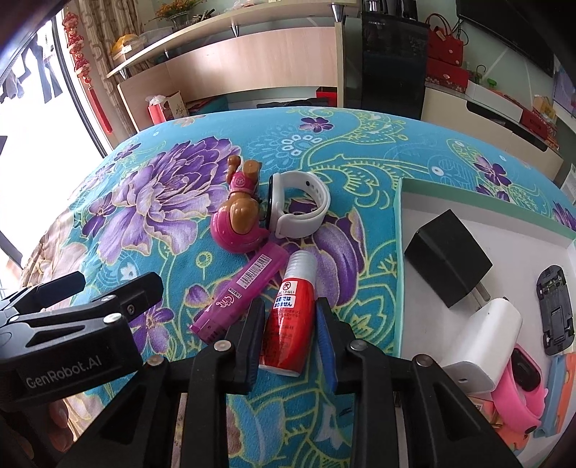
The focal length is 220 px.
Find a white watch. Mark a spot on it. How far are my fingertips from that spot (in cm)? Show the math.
Where the fingertips would meet: at (288, 308), depth ≈ 12.9 cm
White watch: at (284, 225), depth ≈ 14.6 cm
Forward = object depth − fingertip depth = 14.6 − 12.9 = 1.7 cm
Right of the fingertips ≈ -0.2 cm
Down from the fingertips ≈ -5.1 cm
Distance = √(forward² + right² + down²) = √(1.7² + (-0.2)² + (-5.1)²) = 5.4 cm
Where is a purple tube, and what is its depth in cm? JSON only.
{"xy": [211, 324], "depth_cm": 12.0}
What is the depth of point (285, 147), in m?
0.227
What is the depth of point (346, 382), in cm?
6.2
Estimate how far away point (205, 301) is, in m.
0.138
